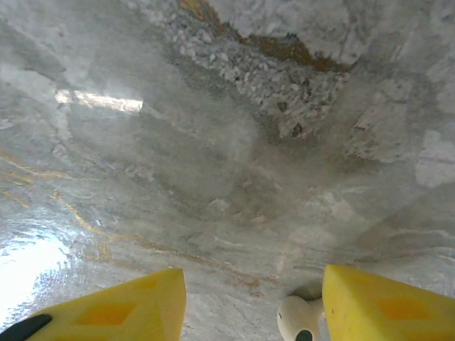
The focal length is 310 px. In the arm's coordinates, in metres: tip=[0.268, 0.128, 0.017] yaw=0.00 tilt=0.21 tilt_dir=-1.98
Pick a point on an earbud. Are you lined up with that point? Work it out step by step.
Earbud: pixel (299, 315)
Going straight down, the gripper lands at: (255, 262)
Offset right in the picture ≈ 0.015 m
Offset up in the picture ≈ -0.018 m
Picture right, in the arm's axes = (cos(yaw), sin(yaw)) = (cos(0.00), sin(0.00)) = (1.000, 0.000)
Picture up, in the arm's axes = (-sin(yaw), cos(yaw)) = (0.000, 1.000)
Move = offset right × picture right + offset up × picture up = 0.015 × (1.000, 0.000) + (-0.018) × (0.000, 1.000) = (0.015, -0.018) m
Target = tip + move = (0.268, 0.128) + (0.015, -0.018) = (0.283, 0.110) m
Distance to move = √(0.015² + (-0.018)²) = 0.023 m
Lined up (within 0.02 m)? 0.023 ≥ 0.02, so no
